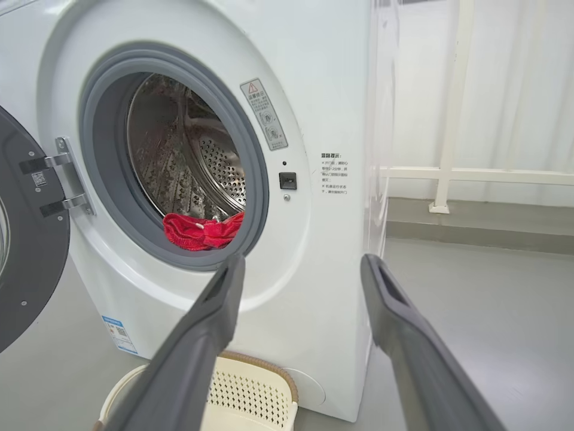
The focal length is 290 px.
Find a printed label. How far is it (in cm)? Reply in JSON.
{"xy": [252, 87], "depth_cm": 32.5}
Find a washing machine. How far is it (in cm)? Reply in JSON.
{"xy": [151, 153], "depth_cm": 65.6}
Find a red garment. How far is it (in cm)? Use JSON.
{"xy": [196, 234], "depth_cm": 53.4}
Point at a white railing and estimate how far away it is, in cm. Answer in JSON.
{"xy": [563, 177], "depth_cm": 89.7}
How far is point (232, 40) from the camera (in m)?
0.31
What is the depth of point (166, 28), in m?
0.33
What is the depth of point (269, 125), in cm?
33.7
